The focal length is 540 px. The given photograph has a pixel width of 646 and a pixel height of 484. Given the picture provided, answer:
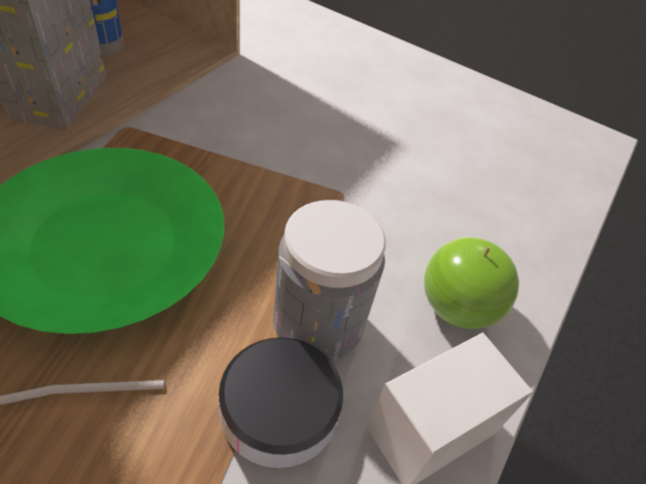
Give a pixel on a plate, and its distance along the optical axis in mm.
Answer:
[103, 239], 474 mm

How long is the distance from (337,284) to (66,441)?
0.691ft

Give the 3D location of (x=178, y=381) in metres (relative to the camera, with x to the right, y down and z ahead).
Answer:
(-0.106, 0.103, 0.401)

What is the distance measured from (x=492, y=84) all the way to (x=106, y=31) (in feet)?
1.594

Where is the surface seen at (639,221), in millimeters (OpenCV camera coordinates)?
(1153, -75, 1987)

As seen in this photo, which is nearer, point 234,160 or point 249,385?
point 249,385

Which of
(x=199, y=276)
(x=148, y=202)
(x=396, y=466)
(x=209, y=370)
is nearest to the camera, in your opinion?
(x=396, y=466)

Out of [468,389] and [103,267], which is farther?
[103,267]

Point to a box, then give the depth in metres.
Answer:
(445,408), 0.336 metres

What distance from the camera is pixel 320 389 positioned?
37.2 centimetres

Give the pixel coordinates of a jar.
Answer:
[328,275]

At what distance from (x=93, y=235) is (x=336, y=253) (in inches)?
9.53

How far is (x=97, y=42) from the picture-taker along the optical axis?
586mm

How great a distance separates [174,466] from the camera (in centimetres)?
36.2

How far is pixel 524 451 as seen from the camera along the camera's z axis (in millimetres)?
1369

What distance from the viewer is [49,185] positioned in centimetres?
49.5

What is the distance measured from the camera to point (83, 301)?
429mm

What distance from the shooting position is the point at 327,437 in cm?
36.2

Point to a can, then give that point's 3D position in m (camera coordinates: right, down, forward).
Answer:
[279, 402], at (-0.029, 0.107, 0.363)

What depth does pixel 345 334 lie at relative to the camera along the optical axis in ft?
1.297

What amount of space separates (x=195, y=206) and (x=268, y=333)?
142 mm
